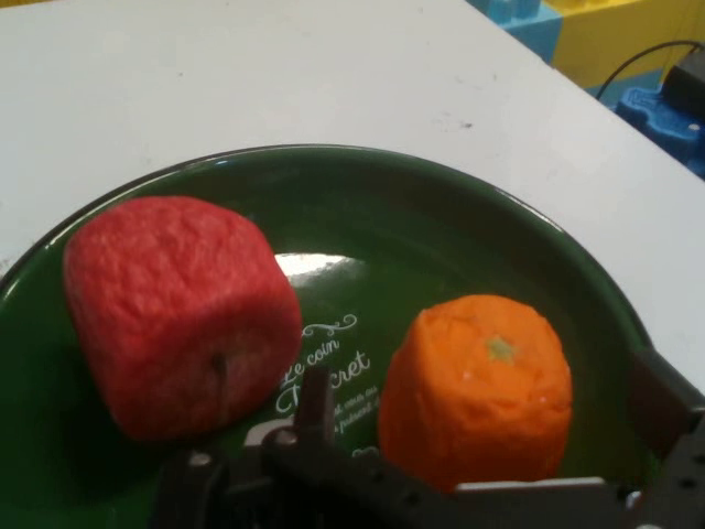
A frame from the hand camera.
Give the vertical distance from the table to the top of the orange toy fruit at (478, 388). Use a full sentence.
Measured up from the table, the highest point of the orange toy fruit at (478, 388) is at 5.2 centimeters.

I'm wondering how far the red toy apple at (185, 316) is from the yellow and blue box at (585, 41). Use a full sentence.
Going straight from the yellow and blue box at (585, 41) to the red toy apple at (185, 316) covers 110.1 centimeters.

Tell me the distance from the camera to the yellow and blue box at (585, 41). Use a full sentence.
Measured from the camera, the yellow and blue box at (585, 41) is 111.9 centimeters away.

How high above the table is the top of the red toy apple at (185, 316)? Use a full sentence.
Measured up from the table, the highest point of the red toy apple at (185, 316) is at 6.7 centimeters.

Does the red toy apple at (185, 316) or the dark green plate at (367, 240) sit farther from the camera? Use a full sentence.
Of the red toy apple at (185, 316) and the dark green plate at (367, 240), the more remote from the camera is the dark green plate.

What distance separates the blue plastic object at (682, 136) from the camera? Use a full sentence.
The blue plastic object at (682, 136) is at a depth of 76.4 centimeters.

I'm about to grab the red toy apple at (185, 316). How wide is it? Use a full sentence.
The real width of the red toy apple at (185, 316) is roughly 6.1 centimeters.

